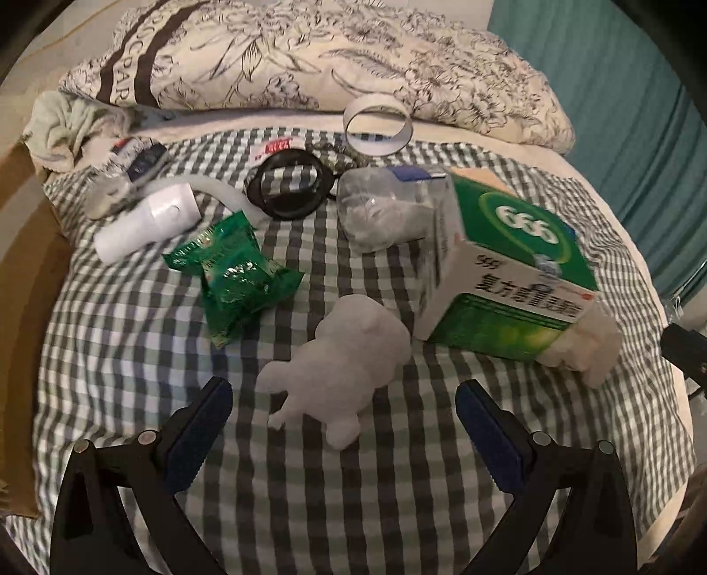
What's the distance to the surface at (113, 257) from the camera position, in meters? 0.163
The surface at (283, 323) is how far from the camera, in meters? 0.154
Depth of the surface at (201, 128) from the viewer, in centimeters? 33.9
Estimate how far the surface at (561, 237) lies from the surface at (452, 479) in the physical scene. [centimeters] 14.9
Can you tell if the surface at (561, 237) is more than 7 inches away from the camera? nope
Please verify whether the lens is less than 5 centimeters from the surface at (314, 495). nope
